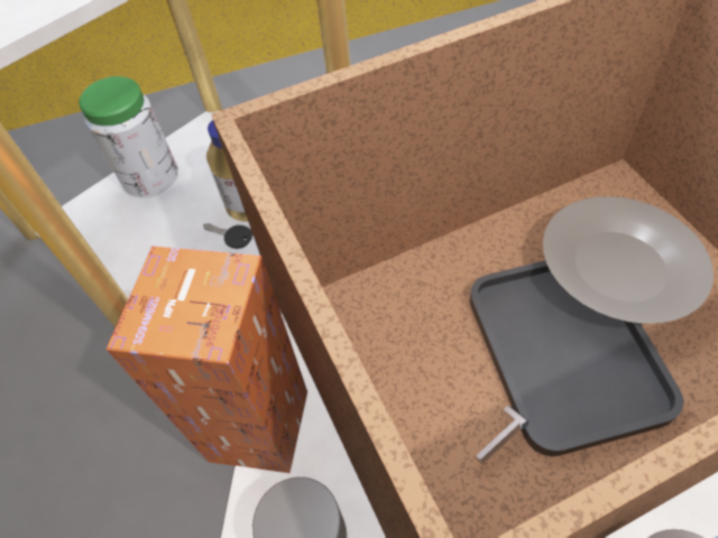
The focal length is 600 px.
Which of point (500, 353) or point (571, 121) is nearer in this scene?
point (500, 353)

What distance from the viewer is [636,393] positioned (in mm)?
476

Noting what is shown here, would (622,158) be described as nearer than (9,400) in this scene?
No

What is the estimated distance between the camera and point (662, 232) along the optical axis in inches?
21.27

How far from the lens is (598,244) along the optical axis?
543 mm

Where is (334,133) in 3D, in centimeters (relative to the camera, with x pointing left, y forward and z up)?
(1.7, 42.1, 9.5)

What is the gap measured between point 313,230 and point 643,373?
0.965 ft

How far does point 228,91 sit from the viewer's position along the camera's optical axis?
2.425 feet

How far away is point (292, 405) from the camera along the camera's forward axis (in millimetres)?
450

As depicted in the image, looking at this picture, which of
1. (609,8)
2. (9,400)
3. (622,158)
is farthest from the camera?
(622,158)

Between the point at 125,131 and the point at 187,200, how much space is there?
0.321 ft

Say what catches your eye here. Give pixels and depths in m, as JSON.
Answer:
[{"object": "plate", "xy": [628, 259], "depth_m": 0.532}, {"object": "jar", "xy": [129, 136], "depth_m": 0.563}, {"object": "tray", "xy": [570, 363], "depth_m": 0.495}, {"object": "box", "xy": [214, 355], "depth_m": 0.307}]

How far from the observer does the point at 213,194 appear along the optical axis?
24.84 inches

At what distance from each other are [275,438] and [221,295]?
0.133 metres

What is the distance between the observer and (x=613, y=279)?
20.41 inches

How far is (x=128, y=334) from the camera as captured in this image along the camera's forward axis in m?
0.318

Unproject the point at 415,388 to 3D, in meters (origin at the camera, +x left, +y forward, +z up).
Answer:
(-0.047, 0.495, -0.099)

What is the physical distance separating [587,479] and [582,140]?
30.7 centimetres
